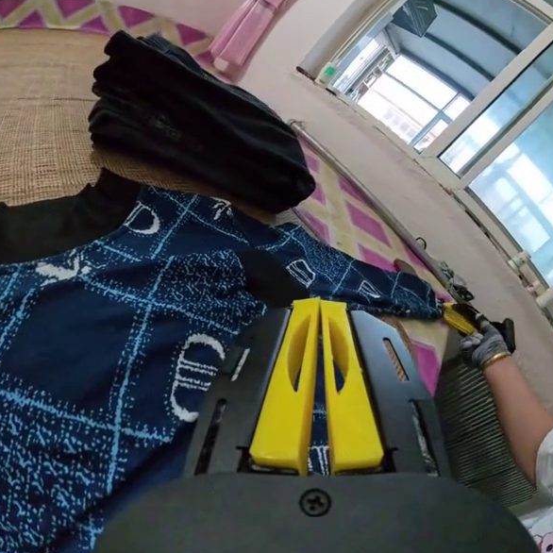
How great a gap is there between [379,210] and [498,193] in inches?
27.51

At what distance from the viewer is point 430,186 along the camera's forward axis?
1103mm

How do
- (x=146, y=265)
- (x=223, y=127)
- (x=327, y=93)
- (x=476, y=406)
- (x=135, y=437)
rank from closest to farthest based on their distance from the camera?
(x=135, y=437) < (x=146, y=265) < (x=223, y=127) < (x=476, y=406) < (x=327, y=93)

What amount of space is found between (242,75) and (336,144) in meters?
0.988

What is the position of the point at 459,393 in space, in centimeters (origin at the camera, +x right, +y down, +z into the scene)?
(88.8, 57.8, 102.0)

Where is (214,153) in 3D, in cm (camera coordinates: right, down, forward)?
(-11.5, -21.8, 44.9)

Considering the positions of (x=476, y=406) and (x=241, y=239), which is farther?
(x=476, y=406)

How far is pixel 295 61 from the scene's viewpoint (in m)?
1.371

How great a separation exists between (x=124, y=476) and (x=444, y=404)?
1424 mm

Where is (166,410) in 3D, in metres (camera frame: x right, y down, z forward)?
(-0.105, 0.119, 0.217)

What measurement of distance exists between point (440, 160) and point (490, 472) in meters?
1.755

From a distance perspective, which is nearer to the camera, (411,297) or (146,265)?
(146,265)

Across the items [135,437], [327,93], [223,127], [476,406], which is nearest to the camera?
[135,437]

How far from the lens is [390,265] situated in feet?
2.624

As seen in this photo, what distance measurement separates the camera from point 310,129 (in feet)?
4.619

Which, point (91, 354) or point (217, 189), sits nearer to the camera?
point (91, 354)

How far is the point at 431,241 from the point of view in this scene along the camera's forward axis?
1.144 metres

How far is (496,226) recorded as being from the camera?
1.020 metres

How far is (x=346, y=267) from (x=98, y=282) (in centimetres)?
49.1

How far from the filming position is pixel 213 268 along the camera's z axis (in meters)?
0.336

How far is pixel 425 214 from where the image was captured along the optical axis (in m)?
1.142

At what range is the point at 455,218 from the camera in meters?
1.064

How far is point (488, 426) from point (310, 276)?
4.300 ft
